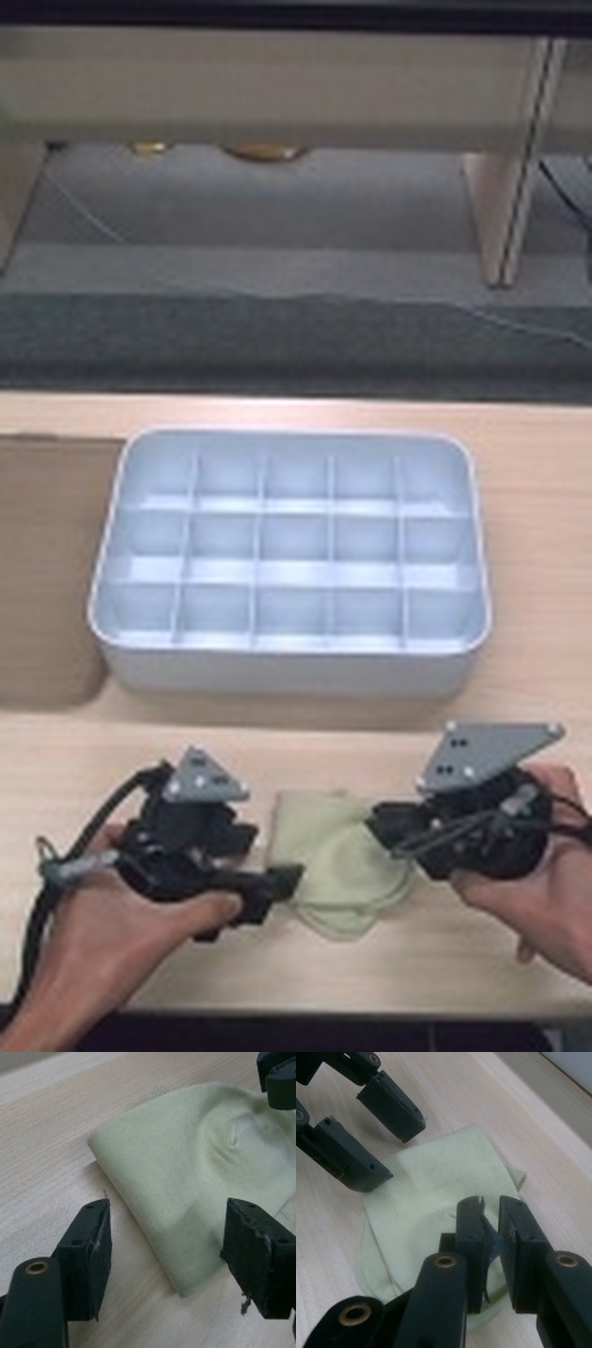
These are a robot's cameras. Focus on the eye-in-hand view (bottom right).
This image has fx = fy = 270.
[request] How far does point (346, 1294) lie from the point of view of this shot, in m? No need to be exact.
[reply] roughly 0.15 m
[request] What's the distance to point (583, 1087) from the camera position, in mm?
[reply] roughly 188 mm
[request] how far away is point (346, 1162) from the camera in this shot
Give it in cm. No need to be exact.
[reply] roughly 13 cm
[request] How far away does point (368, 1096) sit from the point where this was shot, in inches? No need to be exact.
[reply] roughly 6 in
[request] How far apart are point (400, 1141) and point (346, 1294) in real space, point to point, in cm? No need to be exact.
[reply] roughly 10 cm
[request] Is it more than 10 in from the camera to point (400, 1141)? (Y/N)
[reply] N
